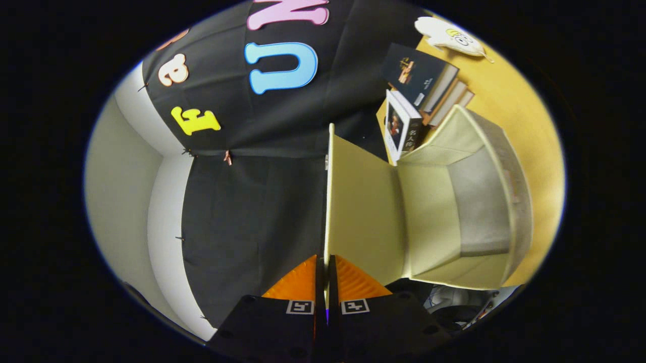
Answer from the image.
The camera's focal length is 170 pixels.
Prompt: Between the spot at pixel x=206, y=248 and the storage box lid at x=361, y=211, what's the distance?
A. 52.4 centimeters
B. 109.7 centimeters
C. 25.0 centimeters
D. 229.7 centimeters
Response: B

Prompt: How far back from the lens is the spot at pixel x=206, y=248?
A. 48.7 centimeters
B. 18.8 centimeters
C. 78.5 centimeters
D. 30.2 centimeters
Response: C

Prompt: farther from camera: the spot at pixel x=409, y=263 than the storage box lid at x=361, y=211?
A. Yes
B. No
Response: A

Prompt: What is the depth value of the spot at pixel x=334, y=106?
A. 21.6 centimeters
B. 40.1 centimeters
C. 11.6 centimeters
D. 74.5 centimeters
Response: D

